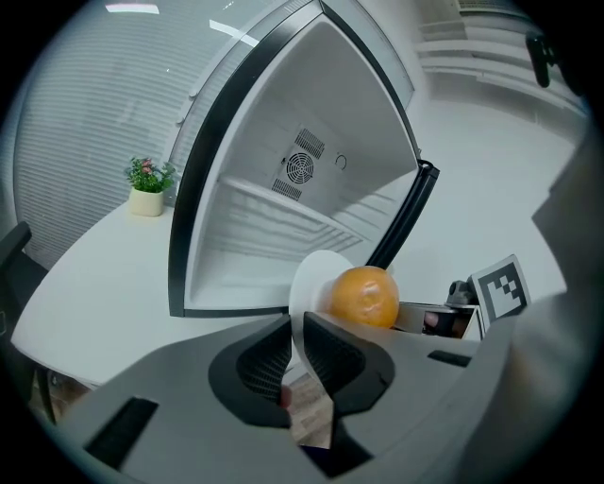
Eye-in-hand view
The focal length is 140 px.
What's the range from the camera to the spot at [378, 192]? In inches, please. 13.9 inches.
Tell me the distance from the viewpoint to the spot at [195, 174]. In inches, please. 4.0 inches.
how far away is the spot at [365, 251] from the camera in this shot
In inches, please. 14.1 inches.
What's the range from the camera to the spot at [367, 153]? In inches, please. 13.5 inches.
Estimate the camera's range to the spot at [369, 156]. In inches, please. 13.8 inches.
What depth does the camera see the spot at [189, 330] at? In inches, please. 6.5 inches.
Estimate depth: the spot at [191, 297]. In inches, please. 6.2 inches.
